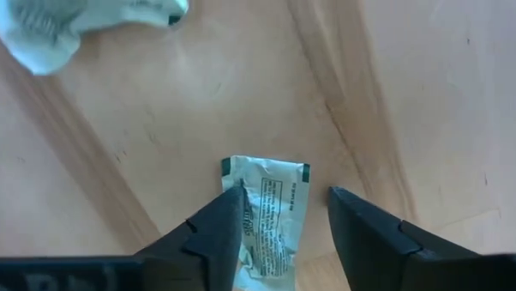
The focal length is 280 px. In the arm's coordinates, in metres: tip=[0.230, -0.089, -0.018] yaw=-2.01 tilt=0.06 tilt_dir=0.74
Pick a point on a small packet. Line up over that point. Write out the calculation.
Small packet: pixel (275, 179)
Going straight down, the gripper lands at: (292, 201)
Error right in the image: about -0.006 m
Error up in the image: about 0.015 m
Image right, in the arm's axes = (cos(yaw), sin(yaw)) = (cos(-2.01), sin(-2.01)) = (-0.425, -0.905)
Image up, in the arm's axes = (-sin(yaw), cos(yaw)) = (0.905, -0.425)
Move = error right * image right + error up * image up = -0.006 * (-0.425, -0.905) + 0.015 * (0.905, -0.425) = (0.016, -0.001) m
Goal = tip + move = (0.230, -0.089) + (0.016, -0.001) = (0.246, -0.090) m
Distance to move = sqrt(0.016^2 + (-0.001)^2) = 0.016 m
Lined up already (within 0.02 m)? 0.016 < 0.02, so yes
